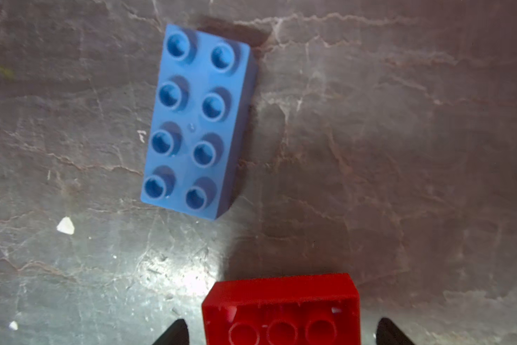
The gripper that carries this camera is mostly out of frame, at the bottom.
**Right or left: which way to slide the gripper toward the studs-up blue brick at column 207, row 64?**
Left.

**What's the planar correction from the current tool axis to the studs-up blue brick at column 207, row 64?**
Left: 28 mm, up: 90 mm.

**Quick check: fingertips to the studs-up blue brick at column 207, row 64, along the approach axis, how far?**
35 mm.

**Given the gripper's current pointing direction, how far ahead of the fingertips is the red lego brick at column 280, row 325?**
6 mm.

